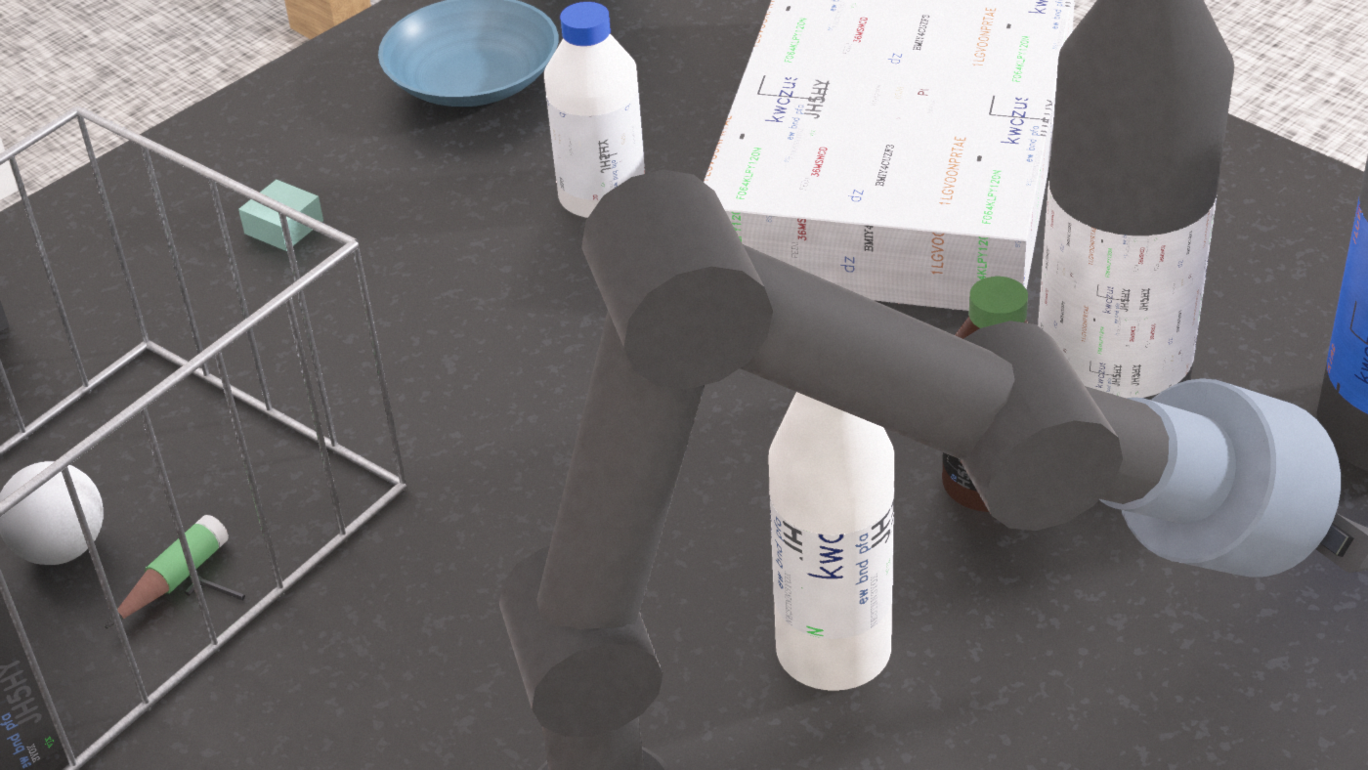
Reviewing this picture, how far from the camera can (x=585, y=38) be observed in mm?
1322

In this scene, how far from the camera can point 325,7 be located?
301.8 centimetres

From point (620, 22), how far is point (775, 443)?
628 millimetres

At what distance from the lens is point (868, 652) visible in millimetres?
1084

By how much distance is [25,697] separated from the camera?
3.480 feet

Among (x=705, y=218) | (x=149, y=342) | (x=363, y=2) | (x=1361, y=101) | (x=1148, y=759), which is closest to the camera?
(x=705, y=218)

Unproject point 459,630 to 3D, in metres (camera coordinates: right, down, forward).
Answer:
(-0.119, 0.131, 1.140)

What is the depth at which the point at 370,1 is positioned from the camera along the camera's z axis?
3.17 metres

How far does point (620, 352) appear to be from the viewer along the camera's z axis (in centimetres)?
82.0

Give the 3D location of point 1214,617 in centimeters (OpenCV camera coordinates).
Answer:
(27.6, 12.1, 111.8)

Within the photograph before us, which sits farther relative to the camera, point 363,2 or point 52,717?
point 363,2

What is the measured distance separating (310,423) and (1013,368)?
0.55 meters

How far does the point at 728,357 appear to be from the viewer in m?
0.81

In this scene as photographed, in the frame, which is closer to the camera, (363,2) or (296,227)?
(296,227)

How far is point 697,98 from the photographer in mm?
1492

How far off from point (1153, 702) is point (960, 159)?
0.39m

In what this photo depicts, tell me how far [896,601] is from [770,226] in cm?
27.3
